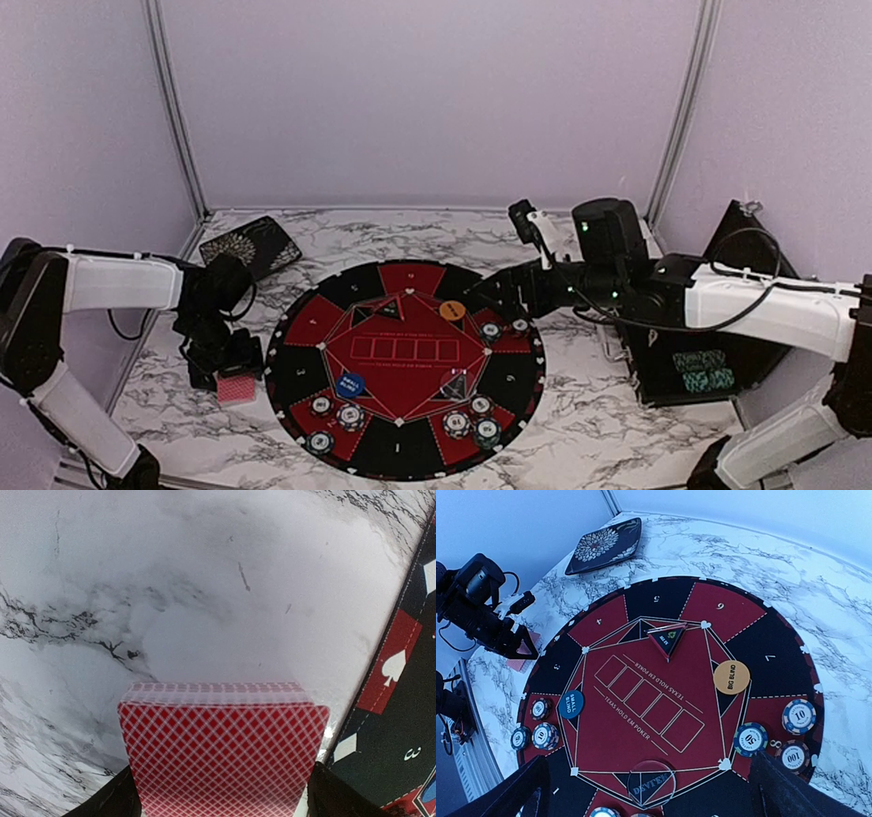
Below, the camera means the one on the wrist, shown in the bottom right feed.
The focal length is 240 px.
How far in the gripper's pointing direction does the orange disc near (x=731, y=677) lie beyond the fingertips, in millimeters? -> 185 millimeters
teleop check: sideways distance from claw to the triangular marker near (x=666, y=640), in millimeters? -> 28 millimeters to the right
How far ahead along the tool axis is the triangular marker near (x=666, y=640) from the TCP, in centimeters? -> 26.4 centimeters
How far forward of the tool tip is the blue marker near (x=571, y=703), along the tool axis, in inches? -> 8.6 inches
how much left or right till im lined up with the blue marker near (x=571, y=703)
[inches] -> 4.7 inches to the left
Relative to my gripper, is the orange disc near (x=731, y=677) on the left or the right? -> right
